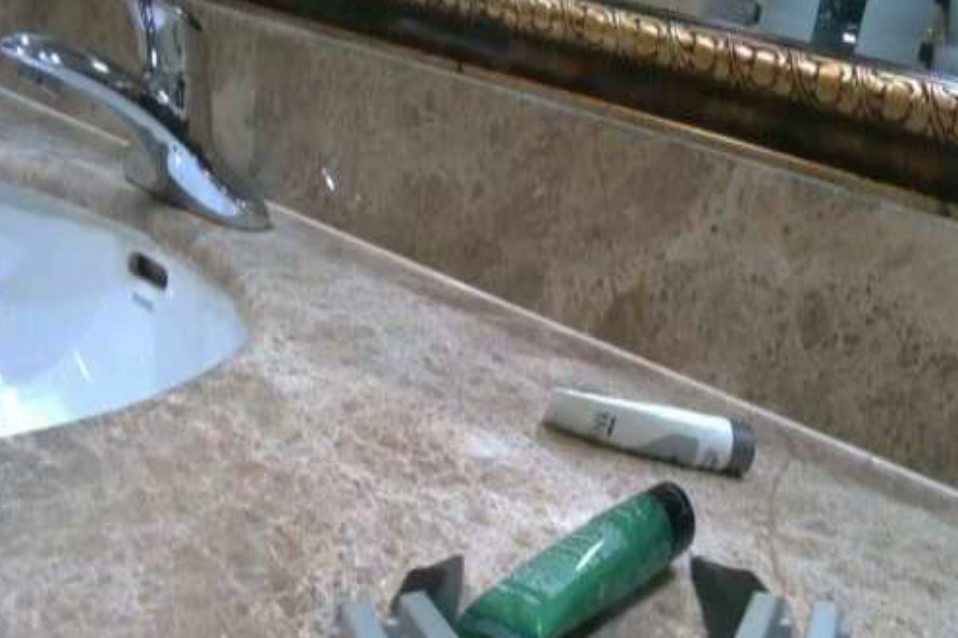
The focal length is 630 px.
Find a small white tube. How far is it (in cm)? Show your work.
Position in the image: (648, 428)
Edge pixels: (546, 412), (754, 450)
Apparent size = √((754 - 546)² + (450 - 412)²) = 211 px
Physical size ≈ 11.5 cm
Distance = focal length × physical size / apparent size = 630 × 11.5 / 211 = 34.3 cm
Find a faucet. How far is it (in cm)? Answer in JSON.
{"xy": [143, 89], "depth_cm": 46.8}
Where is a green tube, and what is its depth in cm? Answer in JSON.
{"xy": [581, 567], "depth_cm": 21.4}
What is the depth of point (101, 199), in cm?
51.7
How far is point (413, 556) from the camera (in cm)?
23.0
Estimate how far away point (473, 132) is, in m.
0.491
